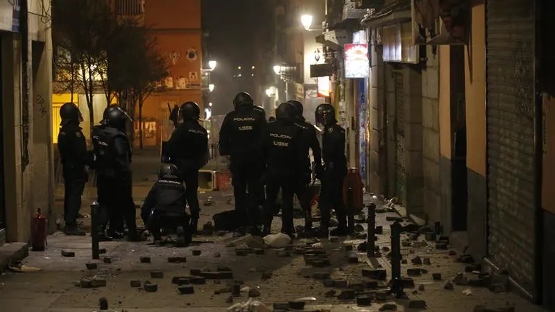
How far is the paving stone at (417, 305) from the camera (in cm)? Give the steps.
Edge pixels: (408, 305), (427, 305)
True span ≈ 17.9 cm
Apparent span = 427 - 408 = 19 px
Focal length ≈ 1020 px
Depth = focal length × true span / apparent span = 1020 × 17.9 / 19 = 960.9 cm
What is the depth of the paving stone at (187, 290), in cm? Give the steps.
Edge pixels: (178, 290), (194, 289)
True span ≈ 16.9 cm
Apparent span = √((194 - 178)² + (290 - 289)²) = 16 px
Depth = focal length × true span / apparent span = 1020 × 16.9 / 16 = 1077.4 cm
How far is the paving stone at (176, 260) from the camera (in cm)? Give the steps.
Edge pixels: (167, 259), (186, 259)
True span ≈ 23.9 cm
Apparent span = 186 - 167 = 19 px
Depth = focal length × true span / apparent span = 1020 × 23.9 / 19 = 1283.1 cm
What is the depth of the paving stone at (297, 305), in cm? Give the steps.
Edge pixels: (288, 304), (305, 304)
True span ≈ 16.4 cm
Apparent span = 305 - 288 = 17 px
Depth = focal length × true span / apparent span = 1020 × 16.4 / 17 = 984.0 cm
